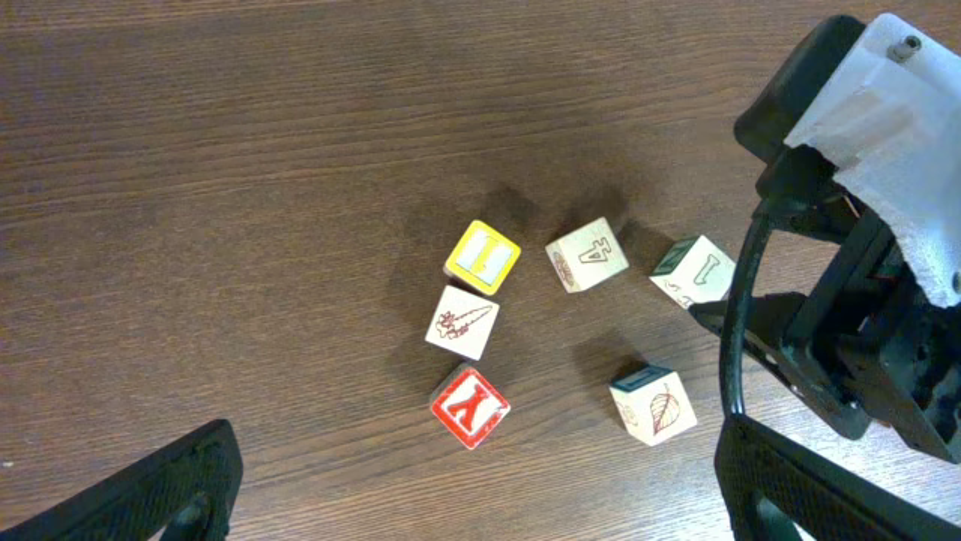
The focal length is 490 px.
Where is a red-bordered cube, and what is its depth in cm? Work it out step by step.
Location: (469, 404)
Endpoints: (444, 381), (492, 429)
Apparent size = sqrt((492 - 444)^2 + (429 - 381)^2) = 68 px
Physical size ≈ 3.4 cm
Distance from the camera = focal length * physical size / apparent size = 490 * 3.4 / 68 = 24.5 cm
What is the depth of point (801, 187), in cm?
14.1
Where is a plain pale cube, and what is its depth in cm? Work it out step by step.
Location: (586, 254)
Endpoints: (558, 271), (615, 242)
Apparent size = sqrt((615 - 558)^2 + (271 - 242)^2) = 64 px
Physical size ≈ 3.5 cm
Distance from the camera = focal length * physical size / apparent size = 490 * 3.5 / 64 = 26.8 cm
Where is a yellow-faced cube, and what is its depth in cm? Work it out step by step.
Location: (482, 260)
Endpoints: (467, 283), (499, 233)
Apparent size = sqrt((499 - 467)^2 + (283 - 233)^2) = 59 px
Physical size ≈ 3.0 cm
Distance from the camera = focal length * physical size / apparent size = 490 * 3.0 / 59 = 24.9 cm
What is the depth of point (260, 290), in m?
0.268
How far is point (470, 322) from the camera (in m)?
0.249
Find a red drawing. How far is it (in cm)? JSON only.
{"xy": [448, 329], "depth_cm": 24.7}
